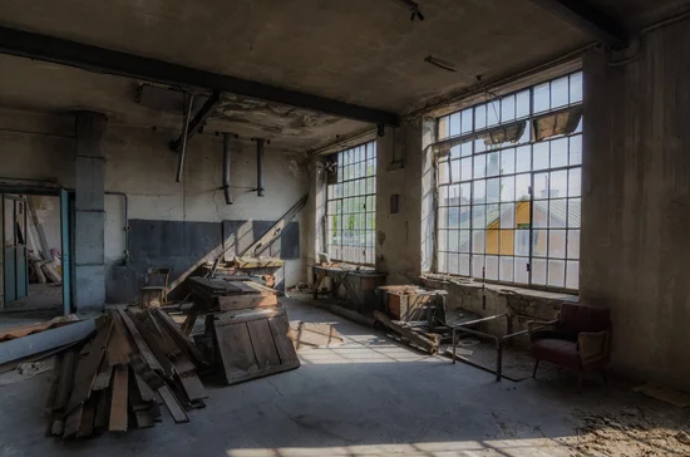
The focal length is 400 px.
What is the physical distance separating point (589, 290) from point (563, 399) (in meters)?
1.46

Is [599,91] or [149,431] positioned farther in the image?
[599,91]

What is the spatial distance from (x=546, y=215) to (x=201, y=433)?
478 centimetres

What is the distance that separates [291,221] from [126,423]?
7.56 metres

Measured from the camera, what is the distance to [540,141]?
5.41m

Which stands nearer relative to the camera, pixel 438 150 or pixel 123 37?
pixel 123 37

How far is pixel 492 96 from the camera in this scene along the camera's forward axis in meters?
6.01

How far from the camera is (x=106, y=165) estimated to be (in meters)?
8.06

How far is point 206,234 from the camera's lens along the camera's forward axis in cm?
915

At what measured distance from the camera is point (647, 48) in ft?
13.5

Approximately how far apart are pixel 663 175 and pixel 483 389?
281 cm

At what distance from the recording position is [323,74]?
5.68m

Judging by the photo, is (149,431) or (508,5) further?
(508,5)

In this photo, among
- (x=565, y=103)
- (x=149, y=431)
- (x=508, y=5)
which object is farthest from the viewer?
(x=565, y=103)

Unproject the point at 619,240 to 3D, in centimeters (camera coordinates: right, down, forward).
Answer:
(300, 13, 434)

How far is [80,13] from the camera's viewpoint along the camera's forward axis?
13.4 feet

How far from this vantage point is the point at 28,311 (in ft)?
24.9

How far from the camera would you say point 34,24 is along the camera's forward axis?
435 cm

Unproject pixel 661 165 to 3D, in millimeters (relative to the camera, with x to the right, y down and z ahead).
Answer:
(3198, -639, 4006)

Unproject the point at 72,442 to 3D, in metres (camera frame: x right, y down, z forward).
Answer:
(-2.06, 1.62, 3.03)

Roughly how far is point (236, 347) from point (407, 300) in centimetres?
263

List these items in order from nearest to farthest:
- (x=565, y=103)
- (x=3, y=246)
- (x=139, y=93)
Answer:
(x=565, y=103)
(x=139, y=93)
(x=3, y=246)

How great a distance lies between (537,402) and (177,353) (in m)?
3.65
